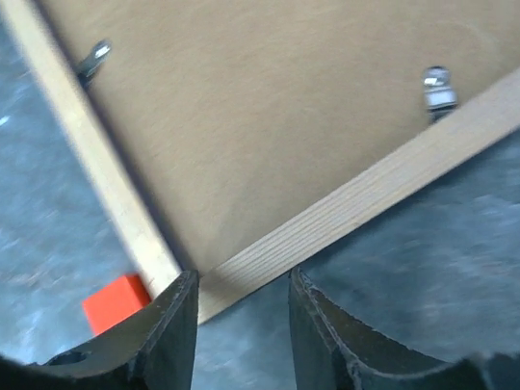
What distance along the pointing axis separates the jaws from the small metal clip at <440, 95>?
1) 46 millimetres
2) 98 millimetres
3) 209 millimetres
1
Give the horizontal offset in the image from the fingertips to the small metal clip at <440, 95>.
1) right 68 millimetres
2) left 68 millimetres
1
